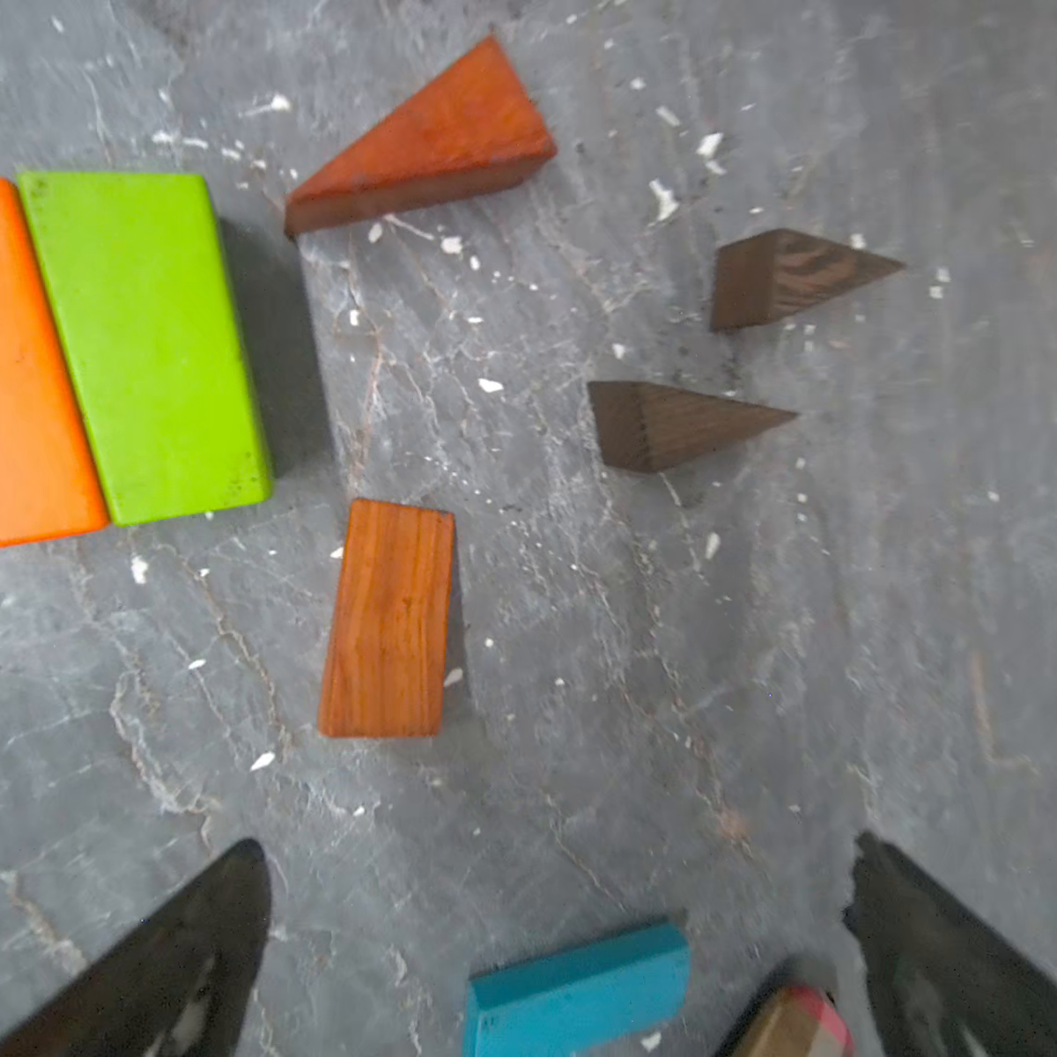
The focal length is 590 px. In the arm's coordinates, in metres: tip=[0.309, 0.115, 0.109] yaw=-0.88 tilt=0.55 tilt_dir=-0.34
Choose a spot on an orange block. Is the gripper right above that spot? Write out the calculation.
Orange block: pixel (389, 617)
Where the gripper would land: (446, 674)
Error right in the image ≈ -0.014 m
Error up in the image ≈ 0.016 m
Image right, in the arm's axes = (cos(yaw), sin(yaw)) = (cos(-0.88), sin(-0.88)) = (0.637, -0.771)
Image up, in the arm's axes = (-sin(yaw), cos(yaw)) = (0.771, 0.637)
Move = error right · image right + error up · image up = -0.014 · (0.637, -0.771) + 0.016 · (0.771, 0.637) = (0.003, 0.021) m
New position = tip + move = (0.309, 0.115) + (0.003, 0.021) = (0.312, 0.136) m
Distance to move = √(0.003² + 0.021²) = 0.021 m
Lined up (within 0.02 m)? 0.021 ≥ 0.02, so no
